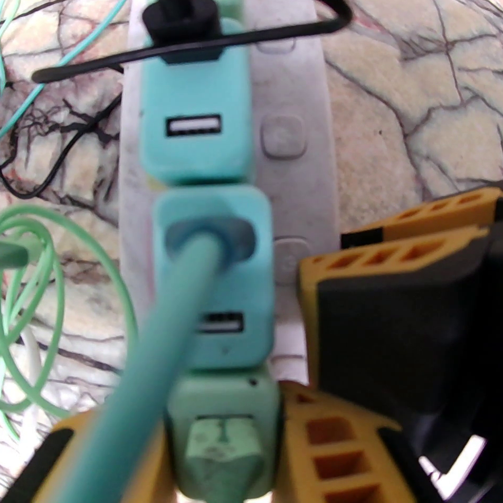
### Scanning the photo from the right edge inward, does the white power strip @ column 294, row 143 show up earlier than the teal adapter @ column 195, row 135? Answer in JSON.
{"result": "yes"}

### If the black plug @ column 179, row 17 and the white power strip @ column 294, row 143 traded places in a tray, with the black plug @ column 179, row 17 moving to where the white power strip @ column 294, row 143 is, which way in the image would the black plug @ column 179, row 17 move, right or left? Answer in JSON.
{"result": "right"}

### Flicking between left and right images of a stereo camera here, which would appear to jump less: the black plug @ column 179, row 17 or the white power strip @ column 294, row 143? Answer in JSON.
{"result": "the white power strip"}

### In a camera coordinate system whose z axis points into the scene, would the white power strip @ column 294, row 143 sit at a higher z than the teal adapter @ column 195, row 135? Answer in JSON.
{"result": "yes"}

